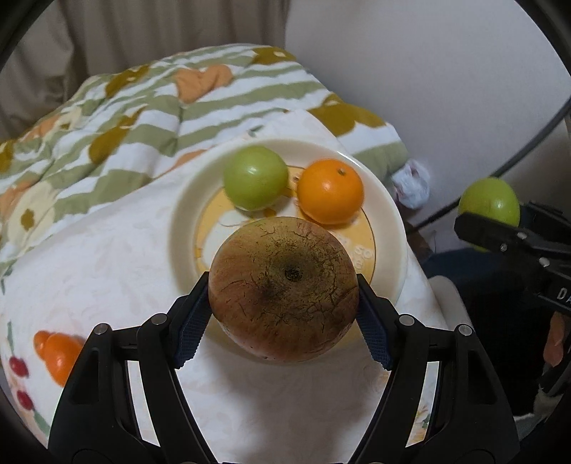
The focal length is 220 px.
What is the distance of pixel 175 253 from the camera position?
15.0 centimetres

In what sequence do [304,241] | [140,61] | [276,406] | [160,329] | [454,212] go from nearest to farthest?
1. [160,329]
2. [304,241]
3. [276,406]
4. [454,212]
5. [140,61]

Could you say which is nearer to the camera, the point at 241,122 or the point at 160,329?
the point at 160,329

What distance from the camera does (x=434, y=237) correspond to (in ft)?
2.095

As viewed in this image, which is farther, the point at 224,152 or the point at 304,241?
the point at 224,152

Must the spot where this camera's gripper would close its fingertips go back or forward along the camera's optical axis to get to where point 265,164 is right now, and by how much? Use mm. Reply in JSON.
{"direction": "forward", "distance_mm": 37}

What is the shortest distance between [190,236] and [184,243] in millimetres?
11

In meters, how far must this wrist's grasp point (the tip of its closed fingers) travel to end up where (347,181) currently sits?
0.088

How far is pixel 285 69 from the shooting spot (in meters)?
0.658

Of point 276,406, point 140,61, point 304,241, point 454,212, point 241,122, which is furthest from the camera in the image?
point 140,61

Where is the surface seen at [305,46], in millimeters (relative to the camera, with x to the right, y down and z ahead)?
(102, -824, 812)

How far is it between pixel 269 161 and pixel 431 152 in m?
0.619

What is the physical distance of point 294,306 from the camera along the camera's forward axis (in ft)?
0.236

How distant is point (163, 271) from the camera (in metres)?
0.168

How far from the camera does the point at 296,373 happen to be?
5.59 inches

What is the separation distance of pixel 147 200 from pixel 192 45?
1149 mm

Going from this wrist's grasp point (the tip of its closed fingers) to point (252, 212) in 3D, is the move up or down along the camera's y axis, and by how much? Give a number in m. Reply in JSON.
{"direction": "up", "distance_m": 0.040}

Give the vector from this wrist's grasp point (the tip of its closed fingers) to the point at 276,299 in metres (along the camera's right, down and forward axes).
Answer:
(-0.002, -0.007, -0.058)

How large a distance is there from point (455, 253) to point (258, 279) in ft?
1.754

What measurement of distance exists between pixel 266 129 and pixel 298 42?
0.964 m

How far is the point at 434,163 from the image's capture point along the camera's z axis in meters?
0.548

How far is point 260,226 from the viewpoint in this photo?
0.309 ft

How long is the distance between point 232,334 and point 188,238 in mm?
117

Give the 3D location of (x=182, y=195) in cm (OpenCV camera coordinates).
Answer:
(-8.4, -1.9, 16.8)

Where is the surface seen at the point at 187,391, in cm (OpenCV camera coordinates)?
(-7.8, 13.9, 12.3)

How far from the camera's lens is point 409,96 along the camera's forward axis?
52.0 centimetres

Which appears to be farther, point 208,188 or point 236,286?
point 208,188
